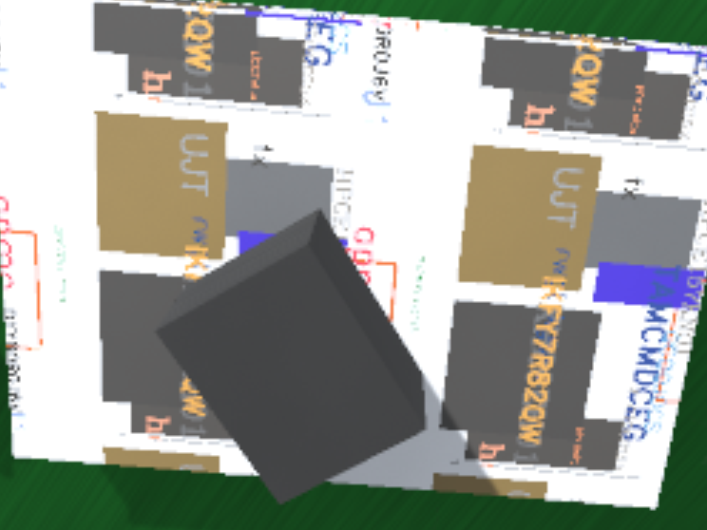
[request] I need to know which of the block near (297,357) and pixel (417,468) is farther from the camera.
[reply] pixel (417,468)
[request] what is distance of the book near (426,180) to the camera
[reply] 23.7 centimetres
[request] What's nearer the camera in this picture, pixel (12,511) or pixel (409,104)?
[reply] pixel (409,104)
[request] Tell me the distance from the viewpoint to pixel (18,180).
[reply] 24.2 centimetres
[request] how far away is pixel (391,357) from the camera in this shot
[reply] 22.7 centimetres
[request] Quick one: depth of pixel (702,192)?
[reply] 23.4 centimetres
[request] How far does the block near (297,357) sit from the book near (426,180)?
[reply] 5.7 centimetres
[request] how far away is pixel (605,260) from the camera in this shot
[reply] 24.1 centimetres
